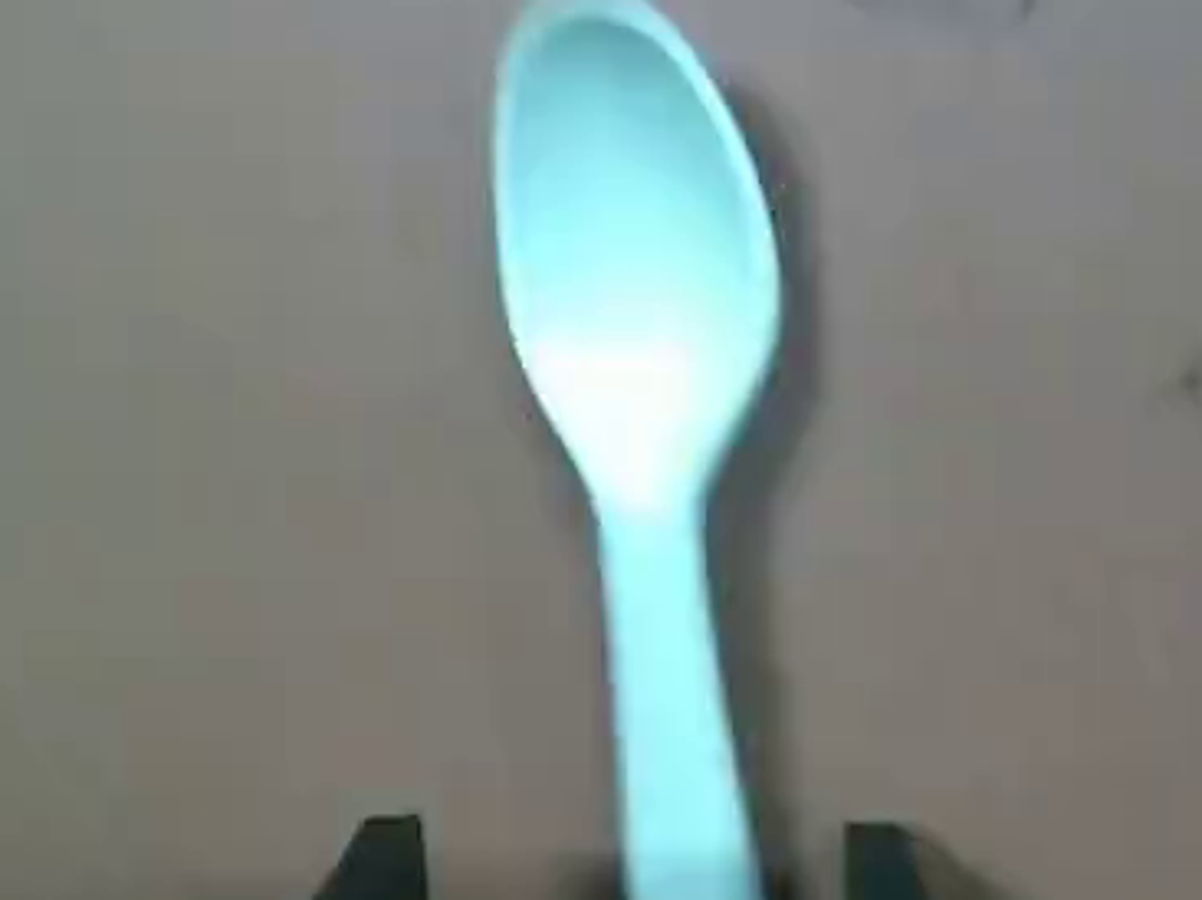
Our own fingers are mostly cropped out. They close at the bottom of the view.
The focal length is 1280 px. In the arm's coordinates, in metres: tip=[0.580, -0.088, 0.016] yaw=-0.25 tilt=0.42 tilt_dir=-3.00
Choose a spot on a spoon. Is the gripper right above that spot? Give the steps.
Spoon: pixel (638, 307)
Where the gripper would land: (640, 871)
Error right in the image: about 0.001 m
Error up in the image: about 0.070 m
Image right, in the arm's axes = (cos(yaw), sin(yaw)) = (cos(-0.25), sin(-0.25)) = (0.969, -0.247)
Image up, in the arm's axes = (-sin(yaw), cos(yaw)) = (0.247, 0.969)
Move = error right * image right + error up * image up = 0.001 * (0.969, -0.247) + 0.070 * (0.247, 0.969) = (0.018, 0.068) m
Goal = tip + move = (0.580, -0.088) + (0.018, 0.068) = (0.598, -0.020) m
Distance to move = sqrt(0.018^2 + 0.068^2) = 0.070 m
Lined up (within 0.02 m)? 0.070 >= 0.02, so no
